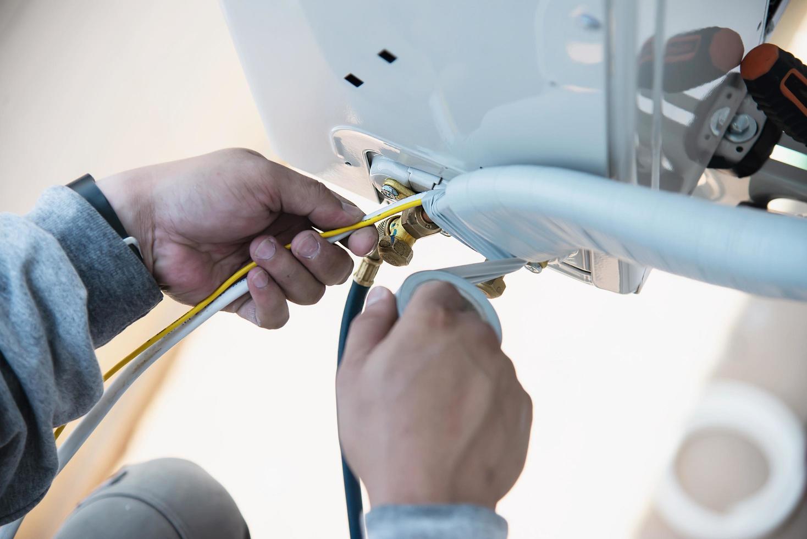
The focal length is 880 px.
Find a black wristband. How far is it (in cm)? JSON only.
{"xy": [101, 205], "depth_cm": 47.7}
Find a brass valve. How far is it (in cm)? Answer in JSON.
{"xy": [403, 235], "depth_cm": 45.3}
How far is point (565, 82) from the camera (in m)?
0.336
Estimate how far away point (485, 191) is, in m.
0.370
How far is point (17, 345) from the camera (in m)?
0.402
